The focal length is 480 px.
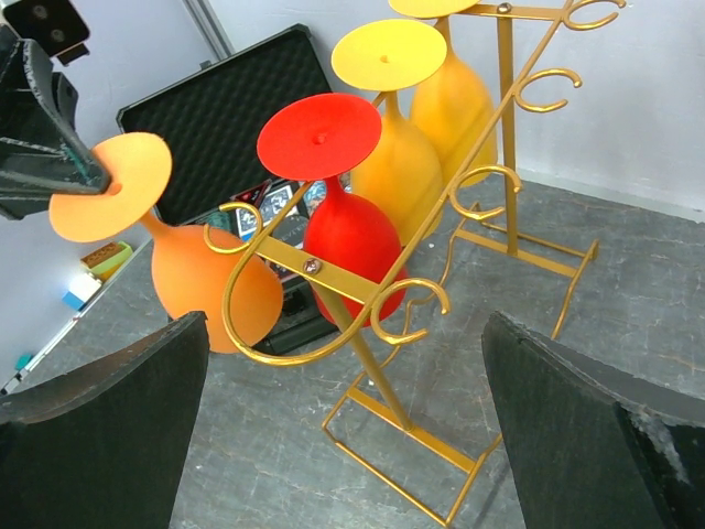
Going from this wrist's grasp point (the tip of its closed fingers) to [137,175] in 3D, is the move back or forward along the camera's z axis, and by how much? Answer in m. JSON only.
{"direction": "forward", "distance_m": 0.115}

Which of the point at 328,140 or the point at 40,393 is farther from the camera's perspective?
the point at 328,140

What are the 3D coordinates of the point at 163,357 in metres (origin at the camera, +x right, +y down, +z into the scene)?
(-0.045, 0.022, 0.112)

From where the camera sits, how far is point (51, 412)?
0.073m

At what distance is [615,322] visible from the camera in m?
0.511

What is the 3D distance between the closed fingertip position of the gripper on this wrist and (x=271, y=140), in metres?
0.172

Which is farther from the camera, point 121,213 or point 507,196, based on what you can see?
point 507,196

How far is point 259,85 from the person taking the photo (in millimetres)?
735

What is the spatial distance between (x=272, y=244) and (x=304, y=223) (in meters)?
0.399

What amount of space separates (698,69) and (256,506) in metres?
0.633

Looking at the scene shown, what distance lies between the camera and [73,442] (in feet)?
0.248

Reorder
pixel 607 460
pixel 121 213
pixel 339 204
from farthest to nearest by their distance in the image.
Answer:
pixel 339 204 → pixel 121 213 → pixel 607 460

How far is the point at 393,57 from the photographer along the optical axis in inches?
12.22

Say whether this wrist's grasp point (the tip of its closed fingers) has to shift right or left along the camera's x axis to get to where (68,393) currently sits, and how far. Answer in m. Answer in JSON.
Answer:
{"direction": "left", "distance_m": 0.047}

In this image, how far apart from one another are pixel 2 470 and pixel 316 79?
0.737m

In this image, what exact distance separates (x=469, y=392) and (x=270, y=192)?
1.333 ft

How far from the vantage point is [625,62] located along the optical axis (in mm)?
498

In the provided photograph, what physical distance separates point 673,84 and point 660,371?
11.52 inches

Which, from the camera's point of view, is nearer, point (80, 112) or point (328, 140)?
point (328, 140)

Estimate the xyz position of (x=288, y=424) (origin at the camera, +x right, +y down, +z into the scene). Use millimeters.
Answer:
(-75, 187, 554)

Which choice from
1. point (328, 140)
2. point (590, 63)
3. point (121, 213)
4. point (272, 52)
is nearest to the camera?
point (121, 213)

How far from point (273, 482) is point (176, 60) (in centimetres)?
72.0

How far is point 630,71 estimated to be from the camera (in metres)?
0.501

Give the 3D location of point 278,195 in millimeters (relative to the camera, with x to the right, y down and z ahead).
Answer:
(-110, -102, 707)

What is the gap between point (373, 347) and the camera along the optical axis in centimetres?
58.0

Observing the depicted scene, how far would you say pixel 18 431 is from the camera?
0.064m

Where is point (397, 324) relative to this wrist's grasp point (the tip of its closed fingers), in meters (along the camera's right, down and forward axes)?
(0.058, 0.057, 0.440)
